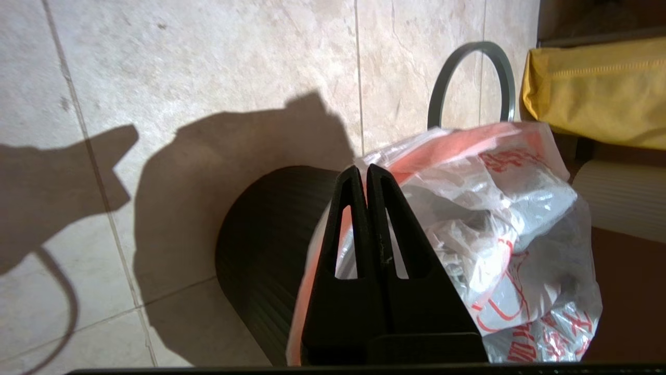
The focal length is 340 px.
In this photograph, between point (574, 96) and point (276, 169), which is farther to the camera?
point (574, 96)

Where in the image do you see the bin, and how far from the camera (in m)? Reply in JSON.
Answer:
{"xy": [260, 261], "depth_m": 0.285}

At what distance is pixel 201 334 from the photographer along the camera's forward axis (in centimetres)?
37.6

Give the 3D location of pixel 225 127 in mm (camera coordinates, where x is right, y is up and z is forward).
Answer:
(-109, 66, 348)

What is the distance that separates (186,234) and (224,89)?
0.152 metres

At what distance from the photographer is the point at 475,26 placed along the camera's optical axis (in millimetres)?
538

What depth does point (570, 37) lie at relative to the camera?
64.1 cm

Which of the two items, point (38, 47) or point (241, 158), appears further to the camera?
point (241, 158)

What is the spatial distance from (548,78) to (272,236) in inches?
25.95

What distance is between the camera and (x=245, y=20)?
33.2cm

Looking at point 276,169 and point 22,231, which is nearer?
point 22,231

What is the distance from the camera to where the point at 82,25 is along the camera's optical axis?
279mm

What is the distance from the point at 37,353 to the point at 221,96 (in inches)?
11.07

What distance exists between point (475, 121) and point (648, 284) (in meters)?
0.698

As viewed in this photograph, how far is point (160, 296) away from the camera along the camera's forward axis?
34.2 centimetres

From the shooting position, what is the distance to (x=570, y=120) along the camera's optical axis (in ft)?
2.185

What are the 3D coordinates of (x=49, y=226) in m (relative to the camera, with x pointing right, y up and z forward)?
(-0.237, -0.030, 0.282)

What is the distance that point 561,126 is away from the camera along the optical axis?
68.6cm

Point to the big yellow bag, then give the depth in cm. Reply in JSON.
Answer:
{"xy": [598, 88], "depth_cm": 60.6}

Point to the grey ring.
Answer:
[471,83]
